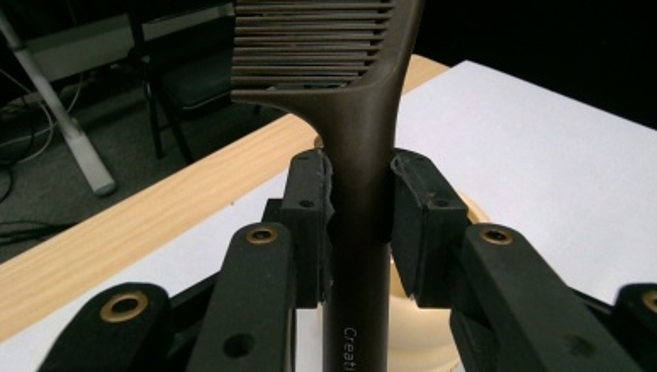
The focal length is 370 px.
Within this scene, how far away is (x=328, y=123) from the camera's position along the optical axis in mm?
97

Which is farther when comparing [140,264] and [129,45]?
[129,45]

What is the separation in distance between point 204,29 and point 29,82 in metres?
0.797

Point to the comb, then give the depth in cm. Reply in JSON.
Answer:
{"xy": [359, 104], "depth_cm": 9.5}

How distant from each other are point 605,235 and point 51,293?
467 millimetres

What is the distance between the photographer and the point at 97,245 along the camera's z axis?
339 millimetres

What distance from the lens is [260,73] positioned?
0.330ft

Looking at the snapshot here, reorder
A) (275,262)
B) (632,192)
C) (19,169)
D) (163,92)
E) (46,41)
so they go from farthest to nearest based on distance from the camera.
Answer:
(19,169)
(46,41)
(163,92)
(632,192)
(275,262)

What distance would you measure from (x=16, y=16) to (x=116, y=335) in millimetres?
1790

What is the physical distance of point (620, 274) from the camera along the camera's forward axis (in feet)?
0.929

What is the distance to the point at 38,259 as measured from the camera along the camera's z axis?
330 millimetres

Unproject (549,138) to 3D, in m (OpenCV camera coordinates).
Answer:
(0.244, -0.052, 0.401)

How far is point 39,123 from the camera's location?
1545 mm

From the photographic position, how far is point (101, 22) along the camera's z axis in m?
1.301

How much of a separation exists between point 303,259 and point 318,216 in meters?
0.010

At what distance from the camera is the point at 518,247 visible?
0.226 ft

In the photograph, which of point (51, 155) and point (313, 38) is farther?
point (51, 155)

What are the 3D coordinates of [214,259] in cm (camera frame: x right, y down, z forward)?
(-9.3, 6.0, 30.2)
